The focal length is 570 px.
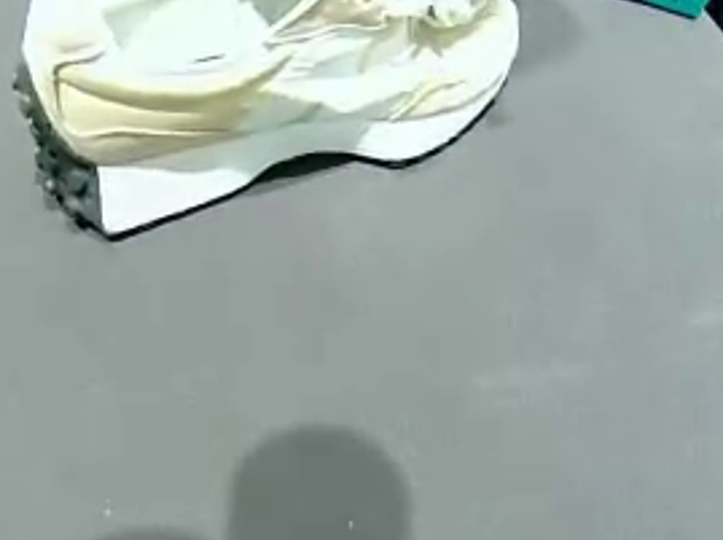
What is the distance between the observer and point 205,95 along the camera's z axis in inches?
8.26

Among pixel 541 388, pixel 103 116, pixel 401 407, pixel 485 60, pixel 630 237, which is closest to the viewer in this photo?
pixel 103 116

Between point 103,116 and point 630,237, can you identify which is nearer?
point 103,116

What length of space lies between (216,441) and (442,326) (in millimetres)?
118

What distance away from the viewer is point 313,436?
23.0cm

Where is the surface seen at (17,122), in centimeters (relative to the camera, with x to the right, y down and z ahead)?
(-18.6, -9.4, 27.6)

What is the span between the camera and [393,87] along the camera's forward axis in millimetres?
265

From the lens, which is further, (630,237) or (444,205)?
(630,237)

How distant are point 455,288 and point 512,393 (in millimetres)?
57

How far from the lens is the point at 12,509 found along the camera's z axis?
0.18 m

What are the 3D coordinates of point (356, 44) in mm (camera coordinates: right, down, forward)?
(3, -96, 231)

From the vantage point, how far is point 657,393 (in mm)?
285

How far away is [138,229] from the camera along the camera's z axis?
25.7 centimetres

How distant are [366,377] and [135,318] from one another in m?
0.10

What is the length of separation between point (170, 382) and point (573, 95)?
1.108 feet

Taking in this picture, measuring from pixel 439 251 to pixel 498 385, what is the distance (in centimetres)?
7.2

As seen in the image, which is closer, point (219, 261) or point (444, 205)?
point (219, 261)

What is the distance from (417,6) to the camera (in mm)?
242

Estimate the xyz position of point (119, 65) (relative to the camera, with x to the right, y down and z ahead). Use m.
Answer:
(-0.083, -0.080, 0.191)

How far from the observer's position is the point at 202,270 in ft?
0.83

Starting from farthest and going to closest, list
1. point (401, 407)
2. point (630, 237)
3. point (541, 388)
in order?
point (630, 237), point (541, 388), point (401, 407)

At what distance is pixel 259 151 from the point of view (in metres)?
0.26

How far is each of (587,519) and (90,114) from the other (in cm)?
28.2
